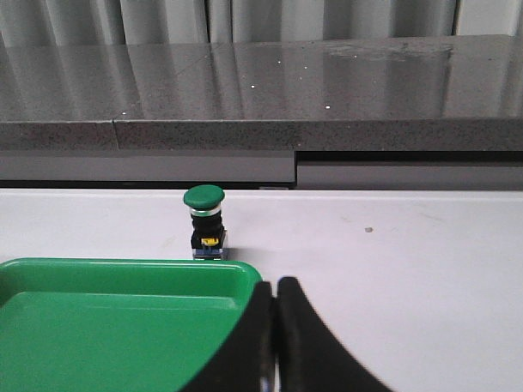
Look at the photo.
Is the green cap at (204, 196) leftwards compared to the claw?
yes
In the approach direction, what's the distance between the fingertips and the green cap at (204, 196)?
267 millimetres in the pointing direction.
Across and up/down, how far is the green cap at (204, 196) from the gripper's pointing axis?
Move 67 millimetres left and 67 millimetres down.
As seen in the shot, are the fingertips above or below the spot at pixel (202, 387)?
In the shot, the fingertips are above the spot at pixel (202, 387).
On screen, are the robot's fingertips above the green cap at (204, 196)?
No.
